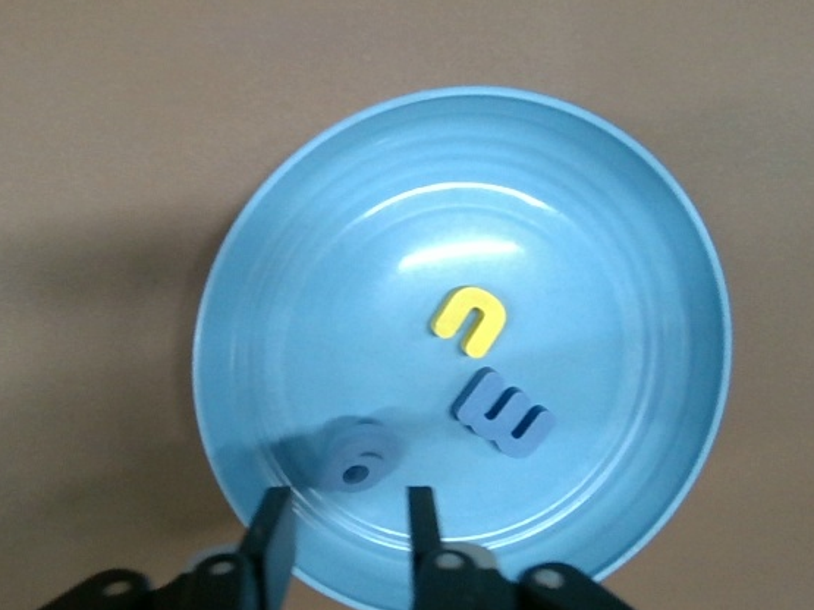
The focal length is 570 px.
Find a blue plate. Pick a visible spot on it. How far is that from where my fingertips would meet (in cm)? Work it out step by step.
Where the fingertips would meet: at (350, 513), depth ≈ 16.4 cm
Blue plate: at (619, 245), depth ≈ 22.1 cm
Forward = object depth - fingertip depth = 22.1 - 16.4 = 5.7 cm
Right of the fingertips ≈ 10.2 cm
Down from the fingertips ≈ -8.4 cm
Distance = √(forward² + right² + down²) = √(5.7² + 10.2² + (-8.4)²) = 14.4 cm
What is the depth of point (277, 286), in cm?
20.7
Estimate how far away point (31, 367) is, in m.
0.208
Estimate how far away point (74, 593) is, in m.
0.107
